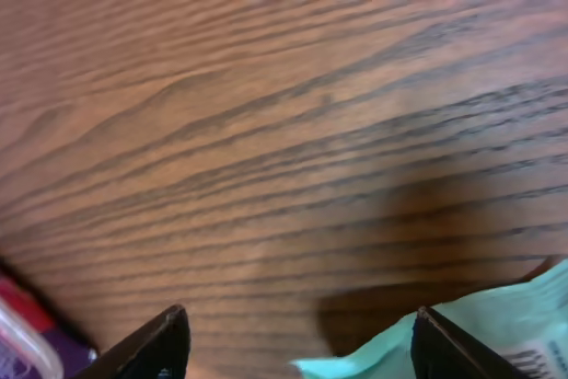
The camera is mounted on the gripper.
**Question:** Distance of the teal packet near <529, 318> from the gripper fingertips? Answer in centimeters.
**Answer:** 7.0

